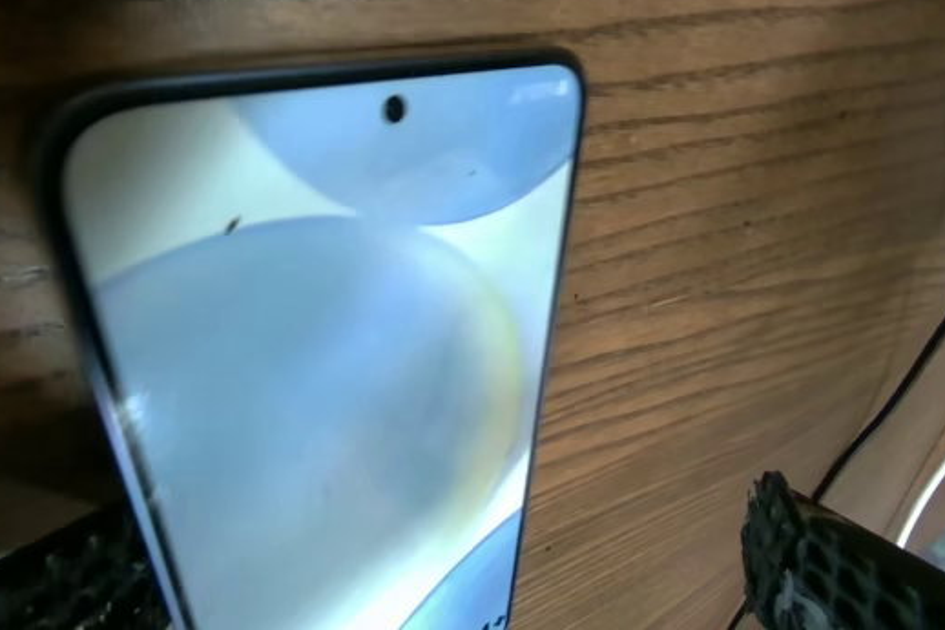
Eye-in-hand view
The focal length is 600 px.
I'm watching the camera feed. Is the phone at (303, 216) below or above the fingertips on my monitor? Above
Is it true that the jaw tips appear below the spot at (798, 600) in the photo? No
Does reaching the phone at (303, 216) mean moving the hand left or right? Left
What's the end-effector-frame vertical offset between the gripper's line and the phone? Up by 48 mm
